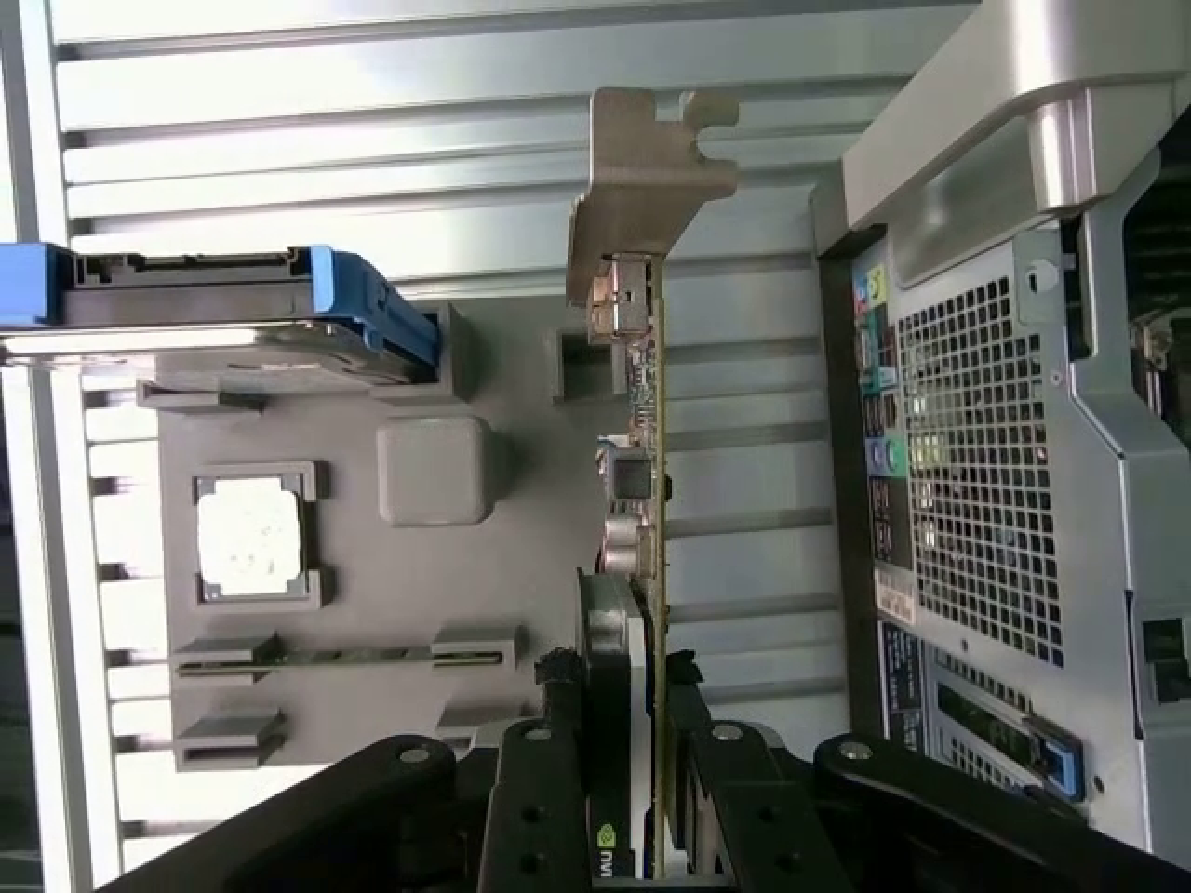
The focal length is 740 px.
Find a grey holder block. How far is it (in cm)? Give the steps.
Pixel: (220, 743)
Edges: (226, 717), (230, 767)
Span in the image = √((230 − 226)² + (767 − 717)²) = 50 px
Real span ≈ 2.2 cm
Depth = focal length × real span / span in the image = 740 × 2.2 / 50 = 32.6 cm
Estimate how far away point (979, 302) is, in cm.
22.6
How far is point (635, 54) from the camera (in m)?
0.336
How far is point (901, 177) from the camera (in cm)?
23.9
